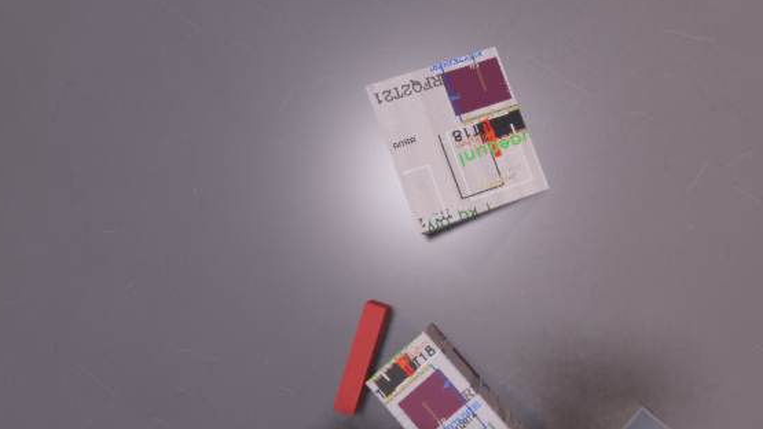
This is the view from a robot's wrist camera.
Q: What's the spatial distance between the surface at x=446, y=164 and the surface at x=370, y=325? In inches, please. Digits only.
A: 4
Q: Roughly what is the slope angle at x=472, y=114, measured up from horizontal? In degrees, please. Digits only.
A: 18
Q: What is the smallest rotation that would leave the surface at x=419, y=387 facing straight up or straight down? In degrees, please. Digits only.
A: 0
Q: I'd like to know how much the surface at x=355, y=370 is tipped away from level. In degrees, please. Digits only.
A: 0
